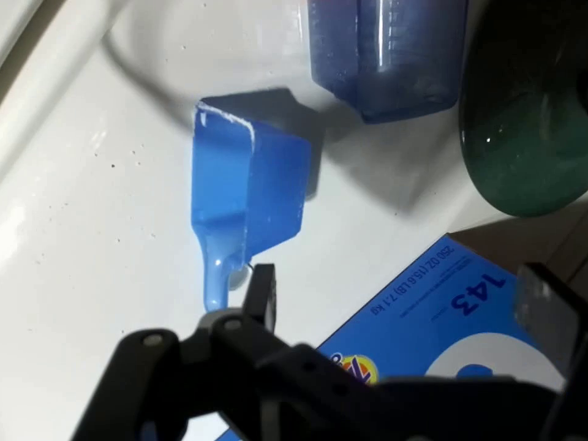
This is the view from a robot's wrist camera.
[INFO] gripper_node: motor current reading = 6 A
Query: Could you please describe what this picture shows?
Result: A black gripper is near a bright blue plastic scoop on a speckled white surface, with a darker blue translucent container, a dark green rounded object and a blue printed box nearby.
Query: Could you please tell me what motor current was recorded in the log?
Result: 6 A
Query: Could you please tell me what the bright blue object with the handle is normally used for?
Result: Scooping and measuring
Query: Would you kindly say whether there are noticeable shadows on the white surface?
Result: Yes, there are noticeable shadows
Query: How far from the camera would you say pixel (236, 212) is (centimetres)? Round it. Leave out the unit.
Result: 28
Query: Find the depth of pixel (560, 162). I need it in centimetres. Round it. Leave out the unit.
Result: 38
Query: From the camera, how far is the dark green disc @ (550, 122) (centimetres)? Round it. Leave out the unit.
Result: 35
